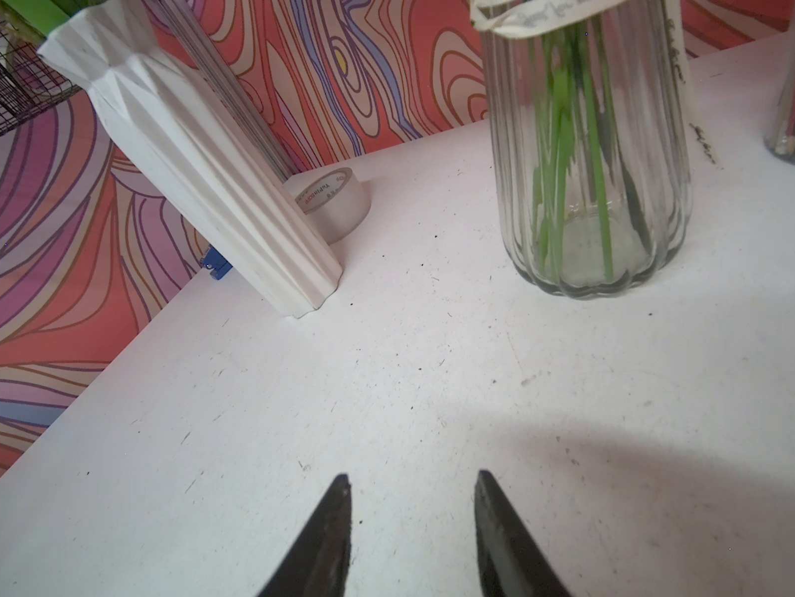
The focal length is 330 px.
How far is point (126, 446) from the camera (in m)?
0.34
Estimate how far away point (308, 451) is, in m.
0.23
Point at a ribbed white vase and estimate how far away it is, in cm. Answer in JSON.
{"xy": [201, 171], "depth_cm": 25.8}
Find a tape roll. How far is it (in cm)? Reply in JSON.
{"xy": [338, 204], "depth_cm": 40.5}
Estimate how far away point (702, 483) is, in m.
0.13
